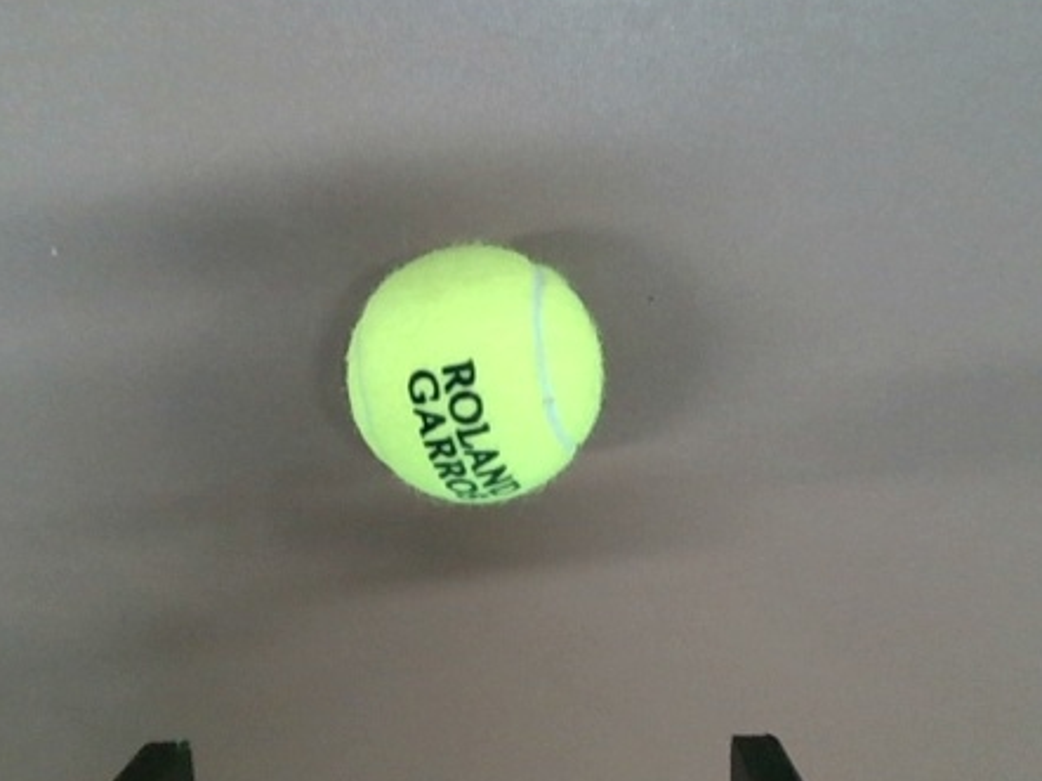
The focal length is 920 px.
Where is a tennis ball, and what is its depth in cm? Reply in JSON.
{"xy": [475, 357], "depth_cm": 22.5}
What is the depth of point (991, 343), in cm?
27.6
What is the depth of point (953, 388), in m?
0.281
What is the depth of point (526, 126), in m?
0.254
